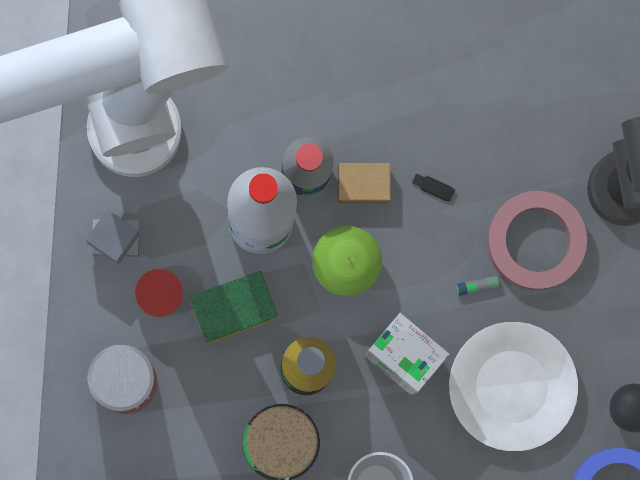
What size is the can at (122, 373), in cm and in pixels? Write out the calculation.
True size ~ 7.6 cm
Edge pixels: (122, 345), (122, 413)
Apparent size = 413 - 345 = 68 px
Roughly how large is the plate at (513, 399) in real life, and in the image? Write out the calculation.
True size ~ 14.9 cm
Edge pixels: (513, 322), (513, 450)
Apparent size = 450 - 322 = 128 px
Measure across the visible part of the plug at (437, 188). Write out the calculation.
True size ~ 4.9 cm
Edge pixels: (414, 178), (452, 195)
Apparent size = sqrt((452 - 414)**2 + (195 - 178)**2) = 42 px
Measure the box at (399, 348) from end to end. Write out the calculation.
True size ~ 7.2 cm
Edge pixels: (382, 334), (431, 375)
Apparent size = sqrt((431 - 382)**2 + (375 - 334)**2) = 64 px
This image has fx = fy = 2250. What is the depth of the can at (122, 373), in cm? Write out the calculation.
Distance from the camera = focal length * true size / apparent size = 2250 * 7.6 / 68 = 251.5 cm
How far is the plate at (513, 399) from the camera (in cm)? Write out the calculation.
Distance from the camera = focal length * true size / apparent size = 2250 * 14.9 / 128 = 261.9 cm
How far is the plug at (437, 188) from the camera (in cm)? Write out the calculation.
Distance from the camera = focal length * true size / apparent size = 2250 * 4.9 / 42 = 262.5 cm
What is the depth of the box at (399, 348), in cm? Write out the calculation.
Distance from the camera = focal length * true size / apparent size = 2250 * 7.2 / 64 = 253.1 cm
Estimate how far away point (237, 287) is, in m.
2.606
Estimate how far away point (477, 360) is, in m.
2.629
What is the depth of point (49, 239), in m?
3.475
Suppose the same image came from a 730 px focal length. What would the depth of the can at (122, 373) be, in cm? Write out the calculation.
Distance from the camera = focal length * true size / apparent size = 730 * 7.6 / 68 = 81.6 cm
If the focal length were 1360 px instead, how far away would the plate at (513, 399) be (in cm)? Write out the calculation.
Distance from the camera = focal length * true size / apparent size = 1360 * 14.9 / 128 = 158.3 cm
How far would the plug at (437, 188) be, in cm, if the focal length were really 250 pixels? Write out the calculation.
Distance from the camera = focal length * true size / apparent size = 250 * 4.9 / 42 = 29.2 cm
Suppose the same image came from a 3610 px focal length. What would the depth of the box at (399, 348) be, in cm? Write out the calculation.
Distance from the camera = focal length * true size / apparent size = 3610 * 7.2 / 64 = 406.1 cm
